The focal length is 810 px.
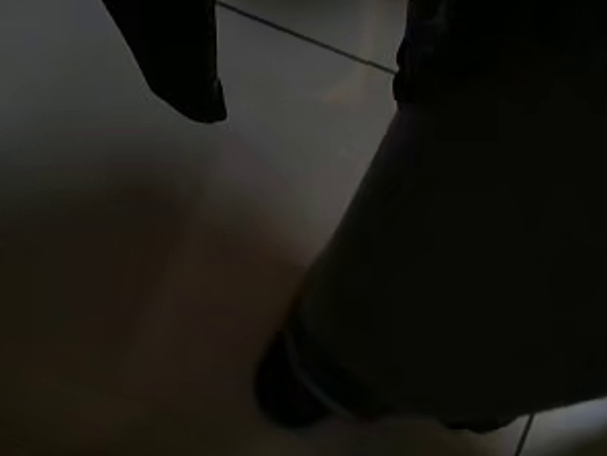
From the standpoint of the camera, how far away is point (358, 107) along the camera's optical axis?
23.92 inches

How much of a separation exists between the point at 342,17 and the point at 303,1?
3.4 cm

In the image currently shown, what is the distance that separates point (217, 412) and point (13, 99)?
0.283 m

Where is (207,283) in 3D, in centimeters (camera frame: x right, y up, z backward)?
(-6.9, -3.9, -57.7)

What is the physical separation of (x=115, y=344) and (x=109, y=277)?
4.9cm

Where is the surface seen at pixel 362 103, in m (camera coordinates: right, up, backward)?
(0.043, 0.093, -0.609)

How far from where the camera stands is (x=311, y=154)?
1.966ft

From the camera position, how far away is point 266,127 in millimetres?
603

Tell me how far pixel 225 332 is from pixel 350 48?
236 mm

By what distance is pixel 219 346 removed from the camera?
568 mm

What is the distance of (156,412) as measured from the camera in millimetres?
559

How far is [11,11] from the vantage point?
2.024 feet

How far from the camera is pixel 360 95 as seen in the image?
610 mm

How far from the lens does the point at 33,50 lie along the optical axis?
2.009 feet

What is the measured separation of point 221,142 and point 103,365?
7.22 inches

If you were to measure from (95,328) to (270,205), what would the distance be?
0.154 m

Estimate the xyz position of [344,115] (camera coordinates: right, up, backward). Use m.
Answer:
(0.030, 0.084, -0.606)

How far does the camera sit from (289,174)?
595 mm
